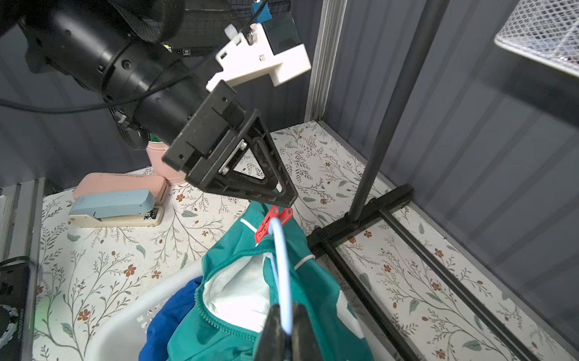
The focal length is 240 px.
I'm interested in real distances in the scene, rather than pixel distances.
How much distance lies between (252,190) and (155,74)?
0.101 metres

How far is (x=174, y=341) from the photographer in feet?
0.845

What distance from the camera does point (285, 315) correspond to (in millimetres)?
81

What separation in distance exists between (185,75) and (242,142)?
62 mm

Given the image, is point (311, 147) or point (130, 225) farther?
point (311, 147)

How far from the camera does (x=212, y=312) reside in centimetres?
25.8

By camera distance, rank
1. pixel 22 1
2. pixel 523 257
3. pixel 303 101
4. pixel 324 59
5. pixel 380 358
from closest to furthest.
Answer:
1. pixel 22 1
2. pixel 380 358
3. pixel 523 257
4. pixel 324 59
5. pixel 303 101

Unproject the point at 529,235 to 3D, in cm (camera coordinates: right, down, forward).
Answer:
(43.1, 9.2, 43.3)

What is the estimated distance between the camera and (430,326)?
40.3 centimetres

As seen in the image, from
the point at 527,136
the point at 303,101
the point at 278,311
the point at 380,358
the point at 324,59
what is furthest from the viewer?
the point at 303,101

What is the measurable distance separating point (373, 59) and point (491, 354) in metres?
0.593

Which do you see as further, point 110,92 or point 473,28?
point 473,28

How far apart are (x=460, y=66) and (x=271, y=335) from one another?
548mm

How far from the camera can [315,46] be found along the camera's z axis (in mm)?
692

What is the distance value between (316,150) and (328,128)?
13.7 cm

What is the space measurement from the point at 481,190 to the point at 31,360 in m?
0.770

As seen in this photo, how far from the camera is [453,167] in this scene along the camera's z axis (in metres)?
0.513

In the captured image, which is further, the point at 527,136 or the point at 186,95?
the point at 527,136

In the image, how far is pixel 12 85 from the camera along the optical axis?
1.375 feet

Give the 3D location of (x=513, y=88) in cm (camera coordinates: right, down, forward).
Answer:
(36.4, -13.9, 39.2)

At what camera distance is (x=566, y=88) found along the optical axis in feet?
1.127

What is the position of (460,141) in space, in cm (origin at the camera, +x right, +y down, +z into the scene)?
(34.3, -7.4, 48.5)

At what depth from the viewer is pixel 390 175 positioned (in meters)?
0.664
